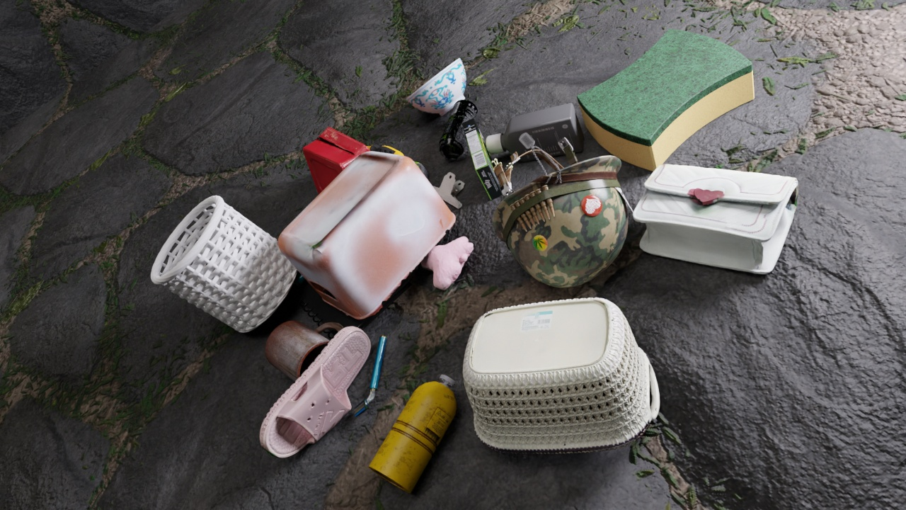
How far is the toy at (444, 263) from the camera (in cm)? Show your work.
Opposite edges: (466, 236), (433, 285)
Actual size: about 10.1 cm
Size in the image = sqrt((466 - 433)^2 + (285 - 236)^2) = 59 px
Focal length: about 650 px
Depth = focal length * actual size / size in the image = 650 * 10.1 / 59 = 111.3 cm
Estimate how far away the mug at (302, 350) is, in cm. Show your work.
Opposite edges: (337, 323), (288, 377)
Actual size: about 12.3 cm
Size in the image = sqrt((337 - 288)^2 + (377 - 323)^2) = 73 px
Depth = focal length * actual size / size in the image = 650 * 12.3 / 73 = 109.5 cm
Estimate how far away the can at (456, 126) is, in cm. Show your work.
Opposite edges: (471, 101), (446, 159)
Actual size: about 13.0 cm
Size in the image = sqrt((471 - 446)^2 + (159 - 101)^2) = 63 px
Depth = focal length * actual size / size in the image = 650 * 13.0 / 63 = 134.1 cm
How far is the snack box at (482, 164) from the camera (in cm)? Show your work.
Opposite edges: (465, 120), (496, 198)
Actual size: about 15.8 cm
Size in the image = sqrt((496 - 465)^2 + (198 - 120)^2) = 84 px
Depth = focal length * actual size / size in the image = 650 * 15.8 / 84 = 122.3 cm
